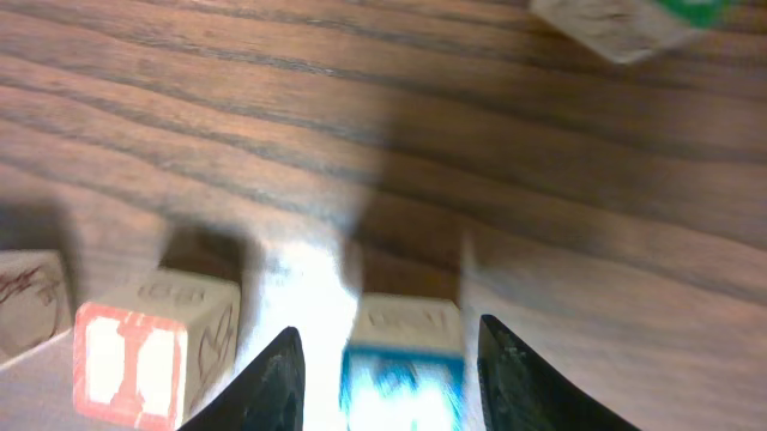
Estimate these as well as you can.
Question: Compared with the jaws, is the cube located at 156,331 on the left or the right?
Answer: left

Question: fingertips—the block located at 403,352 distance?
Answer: 0.011 m

